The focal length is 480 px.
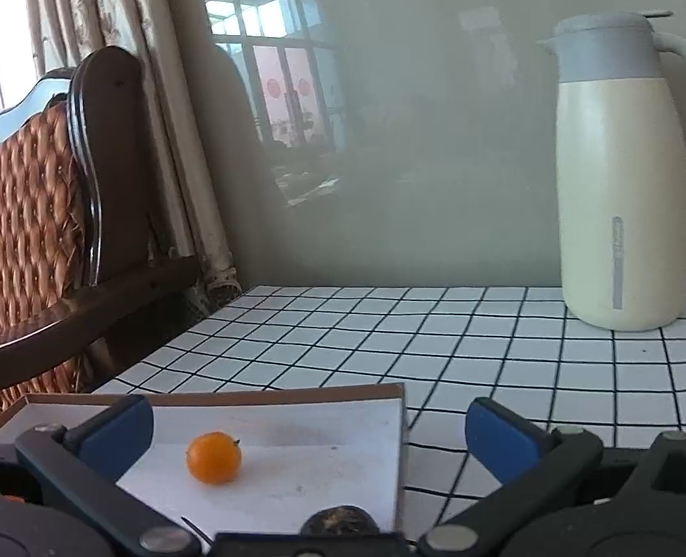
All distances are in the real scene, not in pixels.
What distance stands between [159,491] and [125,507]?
0.273m

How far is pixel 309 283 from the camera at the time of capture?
0.700 metres

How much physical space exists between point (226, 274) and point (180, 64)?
1.087ft

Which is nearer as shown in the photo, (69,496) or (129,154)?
(69,496)

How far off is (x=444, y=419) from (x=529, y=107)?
1.151 feet

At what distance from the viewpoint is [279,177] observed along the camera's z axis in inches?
26.12

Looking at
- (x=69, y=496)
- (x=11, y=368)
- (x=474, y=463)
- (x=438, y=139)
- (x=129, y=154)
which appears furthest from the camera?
(x=129, y=154)

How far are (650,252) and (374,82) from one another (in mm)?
370

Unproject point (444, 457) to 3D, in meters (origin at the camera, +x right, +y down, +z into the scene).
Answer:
(0.066, 0.113, 0.291)

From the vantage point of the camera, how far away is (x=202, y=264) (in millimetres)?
722

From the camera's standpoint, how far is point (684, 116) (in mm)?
400

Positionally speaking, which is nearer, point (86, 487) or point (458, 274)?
point (86, 487)

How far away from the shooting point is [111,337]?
1.899 feet

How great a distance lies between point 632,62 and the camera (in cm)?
31.3

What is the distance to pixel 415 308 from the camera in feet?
1.716

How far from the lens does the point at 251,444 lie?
0.324 m

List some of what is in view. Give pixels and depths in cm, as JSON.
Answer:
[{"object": "box", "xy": [323, 469], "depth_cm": 29.5}, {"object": "small orange fruit", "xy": [213, 457], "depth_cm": 28.8}, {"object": "dark fruit", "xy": [339, 521], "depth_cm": 21.5}, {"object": "cream thermos jug", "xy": [623, 170], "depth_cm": 33.9}]

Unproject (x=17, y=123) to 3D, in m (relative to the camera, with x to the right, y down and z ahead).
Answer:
(-0.607, -0.298, 0.730)
